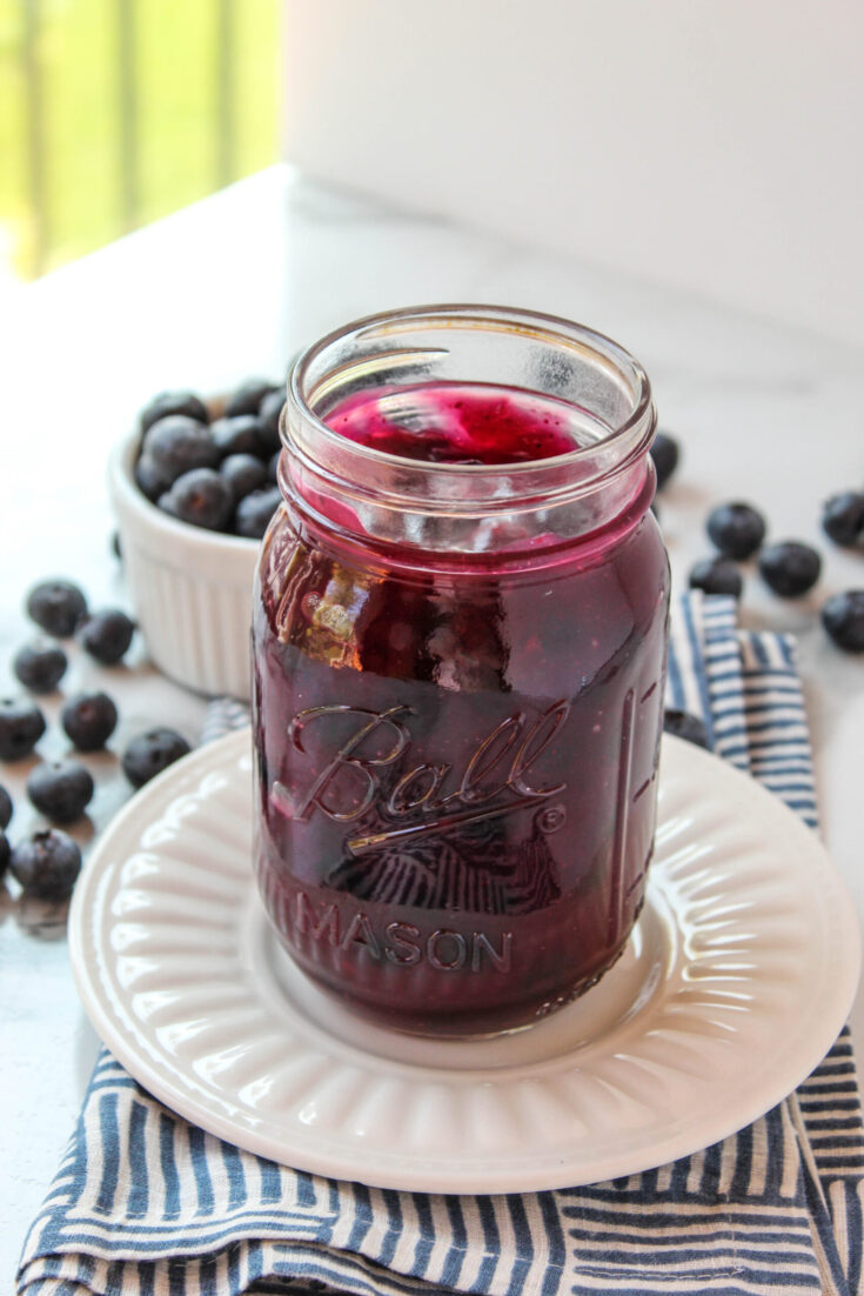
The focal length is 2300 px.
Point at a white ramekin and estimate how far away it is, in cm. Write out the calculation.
Pixel: (186, 587)
Endpoints: (118, 447), (238, 696)
Size in the image = sqrt((238 - 118)^2 + (696 - 447)^2) = 276 px
Physical size: about 6.6 cm
Depth = focal length * physical size / size in the image = 2300 * 6.6 / 276 = 55.0 cm
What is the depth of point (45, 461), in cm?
65.4
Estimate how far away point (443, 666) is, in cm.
39.3
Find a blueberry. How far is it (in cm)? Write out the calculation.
Pixel: (179, 447)
Endpoints: (144, 443), (218, 449)
Size in the image = sqrt((218 - 144)^2 + (449 - 443)^2) = 74 px
Physical size: about 1.8 cm
Depth = focal length * physical size / size in the image = 2300 * 1.8 / 74 = 55.9 cm
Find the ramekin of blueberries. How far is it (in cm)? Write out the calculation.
Pixel: (198, 526)
Endpoints: (189, 687), (205, 402)
Size in the image = sqrt((205 - 189)^2 + (687 - 402)^2) = 285 px
Physical size: about 6.9 cm
Depth = focal length * physical size / size in the image = 2300 * 6.9 / 285 = 55.7 cm
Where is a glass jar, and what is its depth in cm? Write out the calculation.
Pixel: (460, 663)
Endpoints: (444, 1031), (475, 306)
Size in the image = sqrt((475 - 444)^2 + (1031 - 306)^2) = 726 px
Physical size: about 12.8 cm
Depth = focal length * physical size / size in the image = 2300 * 12.8 / 726 = 40.6 cm
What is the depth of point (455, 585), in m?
0.391
